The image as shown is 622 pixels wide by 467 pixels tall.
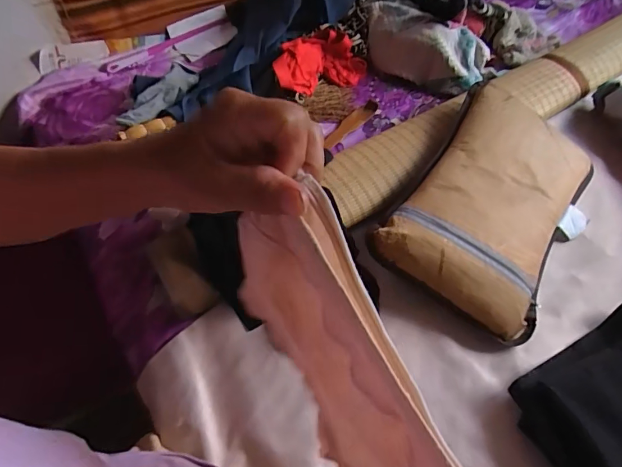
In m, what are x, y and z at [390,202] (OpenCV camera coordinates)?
(0.125, -0.050, 0.671)

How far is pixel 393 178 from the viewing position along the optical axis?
2.283ft

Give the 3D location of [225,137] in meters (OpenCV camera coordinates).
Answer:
(-0.043, -0.048, 0.215)

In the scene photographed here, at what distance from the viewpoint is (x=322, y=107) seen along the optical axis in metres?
0.89

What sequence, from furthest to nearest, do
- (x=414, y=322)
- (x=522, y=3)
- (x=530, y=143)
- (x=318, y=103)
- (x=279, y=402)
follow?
(x=522, y=3) > (x=318, y=103) > (x=530, y=143) > (x=414, y=322) > (x=279, y=402)

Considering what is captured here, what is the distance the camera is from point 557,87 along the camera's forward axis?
868mm

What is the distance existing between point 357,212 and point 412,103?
1.225ft

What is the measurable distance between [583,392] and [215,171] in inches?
20.25

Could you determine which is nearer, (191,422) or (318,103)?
(191,422)

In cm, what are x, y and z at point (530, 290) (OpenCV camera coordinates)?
(30.7, 7.9, 59.4)

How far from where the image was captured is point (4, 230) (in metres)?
0.29

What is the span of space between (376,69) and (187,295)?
2.284 ft

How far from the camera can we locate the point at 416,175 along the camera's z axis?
0.69 meters

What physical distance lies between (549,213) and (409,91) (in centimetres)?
42.3

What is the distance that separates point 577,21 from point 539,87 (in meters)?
0.45

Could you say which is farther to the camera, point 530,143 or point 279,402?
point 530,143

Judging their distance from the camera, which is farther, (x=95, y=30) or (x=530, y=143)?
(x=95, y=30)

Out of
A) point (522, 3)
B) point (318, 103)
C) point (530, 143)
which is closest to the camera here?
point (530, 143)

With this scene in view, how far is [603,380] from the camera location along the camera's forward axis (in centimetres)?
51.0

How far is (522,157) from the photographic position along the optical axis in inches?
27.30

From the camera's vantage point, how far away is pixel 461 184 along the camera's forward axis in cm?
63.6

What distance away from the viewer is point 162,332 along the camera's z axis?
1.970ft

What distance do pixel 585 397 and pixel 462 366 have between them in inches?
5.42
